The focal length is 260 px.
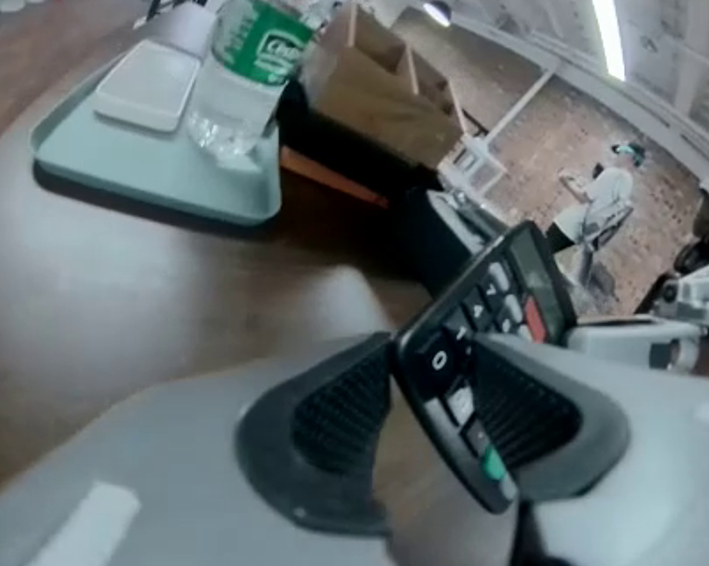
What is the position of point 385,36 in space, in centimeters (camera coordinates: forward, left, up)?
(25.4, -2.3, 32.1)

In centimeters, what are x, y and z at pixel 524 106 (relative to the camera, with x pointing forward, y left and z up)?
(281.2, -248.4, 256.2)

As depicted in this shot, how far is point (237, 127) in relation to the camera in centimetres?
26.7

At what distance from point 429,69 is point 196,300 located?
409 millimetres

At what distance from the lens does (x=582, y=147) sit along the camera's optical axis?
2.296 metres

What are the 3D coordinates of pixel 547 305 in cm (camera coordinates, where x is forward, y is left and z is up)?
(14.9, -12.3, -2.2)

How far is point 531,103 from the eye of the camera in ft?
8.920

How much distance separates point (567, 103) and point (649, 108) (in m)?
1.170

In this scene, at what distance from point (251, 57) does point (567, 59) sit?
4.577m

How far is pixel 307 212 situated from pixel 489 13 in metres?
5.222

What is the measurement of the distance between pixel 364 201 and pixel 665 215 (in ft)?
11.914

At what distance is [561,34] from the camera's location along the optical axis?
170.5cm

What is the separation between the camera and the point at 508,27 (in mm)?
2575

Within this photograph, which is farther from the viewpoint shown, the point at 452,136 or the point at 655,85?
the point at 655,85

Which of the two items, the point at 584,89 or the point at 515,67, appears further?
the point at 515,67

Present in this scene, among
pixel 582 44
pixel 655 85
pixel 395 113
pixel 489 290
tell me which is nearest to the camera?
pixel 489 290

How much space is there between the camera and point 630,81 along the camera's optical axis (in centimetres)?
131.3

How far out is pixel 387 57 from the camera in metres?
0.278

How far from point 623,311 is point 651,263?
65.5 cm

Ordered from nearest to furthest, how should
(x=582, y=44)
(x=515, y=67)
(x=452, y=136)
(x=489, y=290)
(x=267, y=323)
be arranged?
1. (x=489, y=290)
2. (x=267, y=323)
3. (x=452, y=136)
4. (x=582, y=44)
5. (x=515, y=67)

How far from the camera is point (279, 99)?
25.5cm

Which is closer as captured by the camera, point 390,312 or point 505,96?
point 390,312

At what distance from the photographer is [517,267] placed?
136 mm
